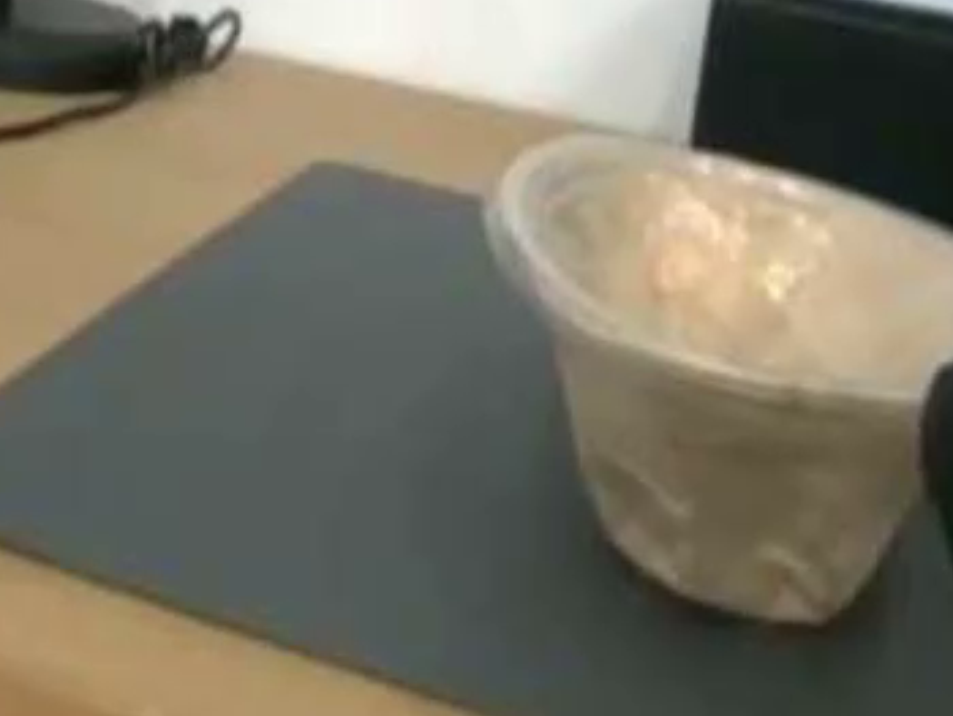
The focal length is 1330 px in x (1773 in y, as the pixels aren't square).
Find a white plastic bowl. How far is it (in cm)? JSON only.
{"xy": [761, 319], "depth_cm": 43.7}
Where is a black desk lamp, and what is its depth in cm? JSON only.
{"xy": [34, 42], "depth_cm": 76.6}
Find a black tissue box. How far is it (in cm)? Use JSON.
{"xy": [940, 115], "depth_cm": 67.8}
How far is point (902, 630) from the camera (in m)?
0.362
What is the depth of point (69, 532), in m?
0.359
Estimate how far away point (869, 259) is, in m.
0.429
